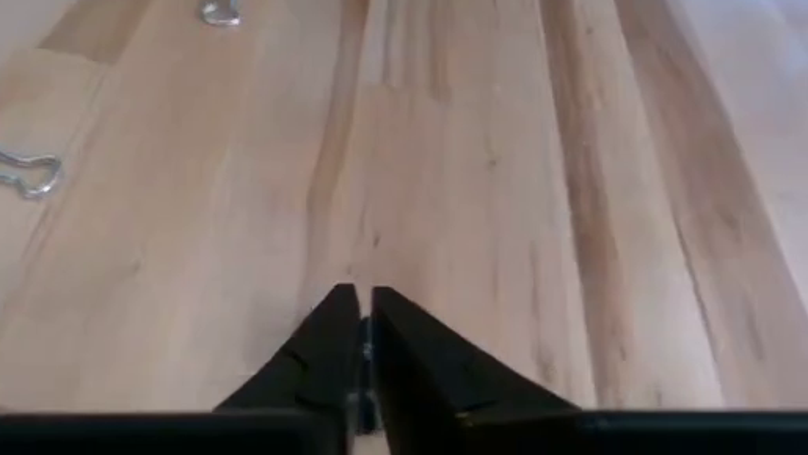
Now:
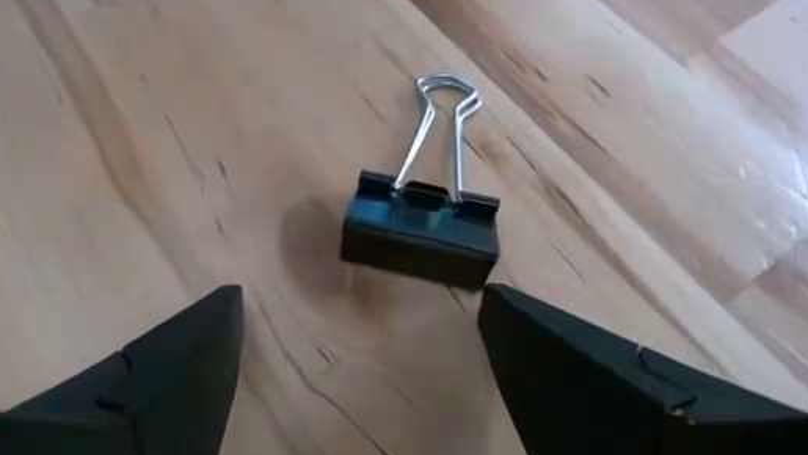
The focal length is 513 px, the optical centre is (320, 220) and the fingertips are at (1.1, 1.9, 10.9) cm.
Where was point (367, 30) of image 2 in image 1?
[531, 234]
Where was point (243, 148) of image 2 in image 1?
[398, 238]
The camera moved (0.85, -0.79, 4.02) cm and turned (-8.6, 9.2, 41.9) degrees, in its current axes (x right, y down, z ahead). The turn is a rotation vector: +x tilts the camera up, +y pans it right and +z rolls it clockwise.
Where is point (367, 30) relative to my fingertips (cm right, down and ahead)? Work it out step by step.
Same point in image 1: (531, 234)
Lens distortion: small
Without the rotation = (531, 234) rotated by (8.6, -9.2, -41.9) degrees = (381, 51)
Parallax in y = 51 - 30 = 21 px
Pixels from centre = 51 - 220 = -169 px
Depth = (focal length * move down - pixels from centre * move ahead) / parallax = (513 * (-0.79) - (-169) * 4.02) / 21 = (-405.27 - (-679.38)) / 21 = 274.11 / 21 = 13.1 cm
Right of the camera = (x - centre x) * depth / focal length = (367 - 320) * 13.1 / 513 = 1.2 cm
Down from the camera = (y - centre y) * depth / focal length = (30 - 220) * 13.1 / 513 = -4.9 cm
From the fingertips = (right, down, depth) - fingertips = (1.2, -4.9, 13.1) - (1.1, 1.9, 10.9) = (0.1, -6.8, 2.2) cm
Would the fingertips close on that exact spot? no
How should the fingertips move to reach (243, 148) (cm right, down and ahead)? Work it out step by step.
Same point in image 1: (398, 238)
Lens distortion: small
Without the rotation = (398, 238) rotated by (8.6, -9.2, -41.9) degrees = (287, 139)
Parallax in x = 287 - 243 = 44 px
Pixels from centre = 287 - 320 = -33 px
Depth = (focal length * move right - pixels from centre * move ahead) / parallax = (513 * 0.85 - (-33) * 4.02) / 44 = (436.05 - (-132.66)) / 44 = 568.71 / 44 = 12.9 cm
Right of the camera = (x - centre x) * depth / focal length = (243 - 320) * 12.9 / 513 = -1.9 cm
Down from the camera = (y - centre y) * depth / focal length = (148 - 220) * 12.9 / 513 = -1.8 cm
From the fingertips = (right, down, depth) - fingertips = (-1.9, -1.8, 12.9) - (1.1, 1.9, 10.9) = (-3.0, -3.7, 2.0) cm
Would the fingertips close on that exact spot? no
